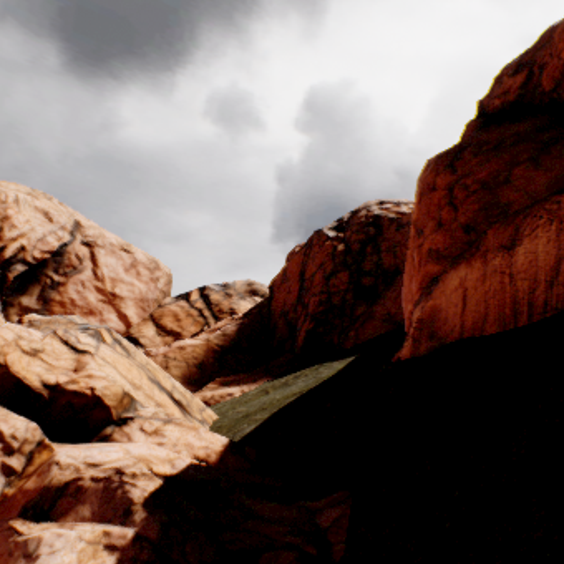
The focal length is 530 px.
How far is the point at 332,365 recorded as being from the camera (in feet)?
79.7

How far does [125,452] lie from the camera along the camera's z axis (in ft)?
41.0

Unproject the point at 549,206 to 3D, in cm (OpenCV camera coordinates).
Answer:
(595, -163, 1301)

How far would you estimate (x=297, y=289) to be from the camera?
37817 mm

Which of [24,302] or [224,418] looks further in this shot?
[24,302]

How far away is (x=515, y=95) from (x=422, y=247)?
4.74m

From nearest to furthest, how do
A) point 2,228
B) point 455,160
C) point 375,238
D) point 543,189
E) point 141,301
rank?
point 543,189, point 455,160, point 375,238, point 2,228, point 141,301

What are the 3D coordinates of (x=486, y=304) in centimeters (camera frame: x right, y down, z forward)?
(497, 63, 1389)

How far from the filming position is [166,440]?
52.1 ft

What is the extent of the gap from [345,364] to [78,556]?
642 inches

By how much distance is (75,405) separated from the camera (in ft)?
51.6

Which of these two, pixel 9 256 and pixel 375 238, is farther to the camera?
pixel 9 256

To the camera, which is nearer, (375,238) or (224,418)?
(224,418)

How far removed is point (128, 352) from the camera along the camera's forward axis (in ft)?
68.8

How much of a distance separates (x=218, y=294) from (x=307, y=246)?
29.7 meters

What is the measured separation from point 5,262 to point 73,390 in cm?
4331

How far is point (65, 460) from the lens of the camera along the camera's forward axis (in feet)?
38.4

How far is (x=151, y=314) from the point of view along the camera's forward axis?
65179mm

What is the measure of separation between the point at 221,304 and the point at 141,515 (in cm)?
5727

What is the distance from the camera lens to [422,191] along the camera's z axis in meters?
16.7

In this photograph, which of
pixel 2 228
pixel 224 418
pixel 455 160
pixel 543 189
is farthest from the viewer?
pixel 2 228

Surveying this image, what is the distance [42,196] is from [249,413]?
52.4 meters

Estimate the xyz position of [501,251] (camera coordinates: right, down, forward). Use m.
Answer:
(5.20, -0.67, 13.67)
